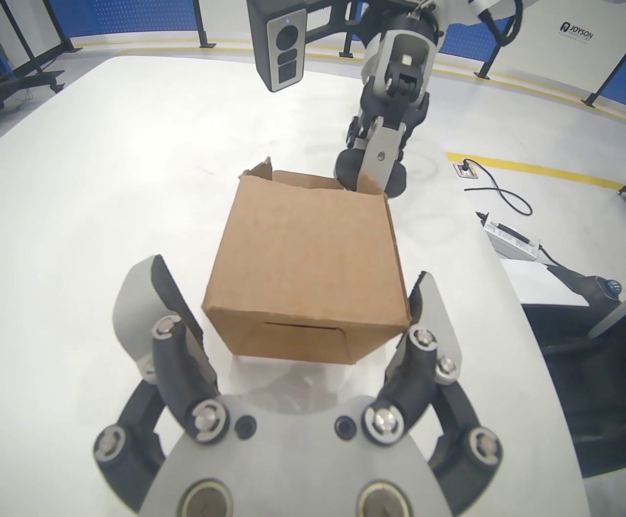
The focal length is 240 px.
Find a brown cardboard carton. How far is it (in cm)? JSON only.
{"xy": [307, 280], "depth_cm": 9.4}
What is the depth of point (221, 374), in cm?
14.5
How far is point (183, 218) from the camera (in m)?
0.212
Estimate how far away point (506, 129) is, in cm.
166.4
